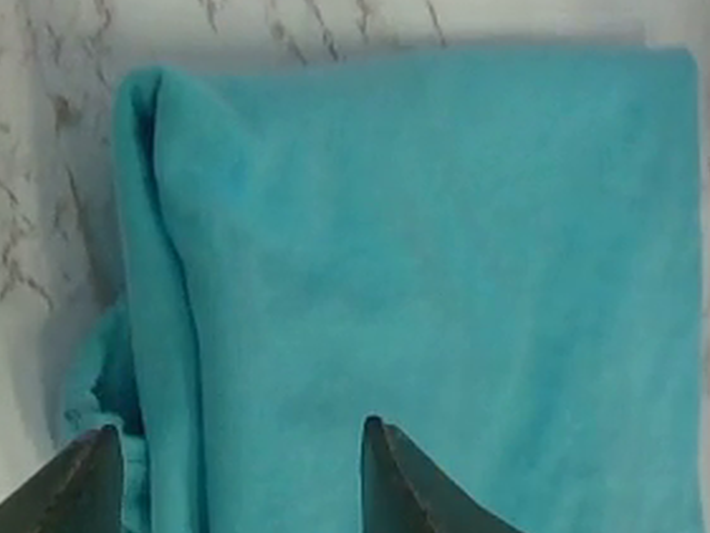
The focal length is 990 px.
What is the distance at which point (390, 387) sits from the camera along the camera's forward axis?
0.727ft

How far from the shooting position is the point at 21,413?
0.592 ft

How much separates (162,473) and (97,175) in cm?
5.8

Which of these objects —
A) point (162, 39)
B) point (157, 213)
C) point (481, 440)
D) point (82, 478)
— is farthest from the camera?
point (481, 440)

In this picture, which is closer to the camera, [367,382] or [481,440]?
[367,382]

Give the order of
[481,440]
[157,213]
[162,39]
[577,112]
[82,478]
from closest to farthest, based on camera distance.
[82,478], [157,213], [162,39], [481,440], [577,112]

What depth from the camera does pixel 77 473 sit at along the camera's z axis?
115 millimetres

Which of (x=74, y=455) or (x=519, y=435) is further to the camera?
(x=519, y=435)

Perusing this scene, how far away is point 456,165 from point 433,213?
15mm

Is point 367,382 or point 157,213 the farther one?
point 367,382

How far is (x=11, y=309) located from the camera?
177 millimetres

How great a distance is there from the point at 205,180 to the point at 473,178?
3.57 inches

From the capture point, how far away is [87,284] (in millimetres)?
189

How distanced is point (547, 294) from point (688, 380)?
0.295 feet

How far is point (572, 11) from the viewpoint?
0.31 m

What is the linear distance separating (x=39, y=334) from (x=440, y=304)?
0.316 ft

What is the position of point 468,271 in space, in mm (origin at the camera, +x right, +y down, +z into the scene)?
(27, 2, 246)

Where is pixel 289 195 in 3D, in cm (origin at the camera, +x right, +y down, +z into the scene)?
(-1.3, -1.4, 19.5)

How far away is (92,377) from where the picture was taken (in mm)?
182

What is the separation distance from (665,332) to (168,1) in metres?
0.20

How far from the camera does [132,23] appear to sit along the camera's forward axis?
19.2 centimetres

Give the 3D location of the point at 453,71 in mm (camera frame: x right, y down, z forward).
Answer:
(23, -46, 242)

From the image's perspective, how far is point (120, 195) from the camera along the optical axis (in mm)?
177
